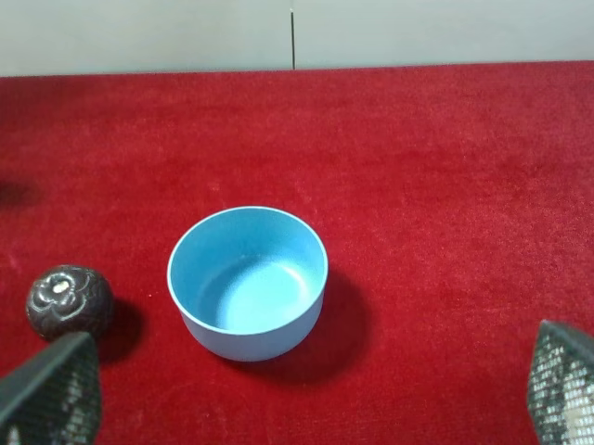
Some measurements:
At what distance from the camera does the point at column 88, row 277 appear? approximately 40.4 cm
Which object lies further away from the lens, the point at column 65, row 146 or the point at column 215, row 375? the point at column 65, row 146
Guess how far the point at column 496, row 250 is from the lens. approximately 47.5 cm
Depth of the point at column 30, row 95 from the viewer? approximately 63.1 cm
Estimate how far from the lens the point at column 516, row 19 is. approximately 63.1 cm
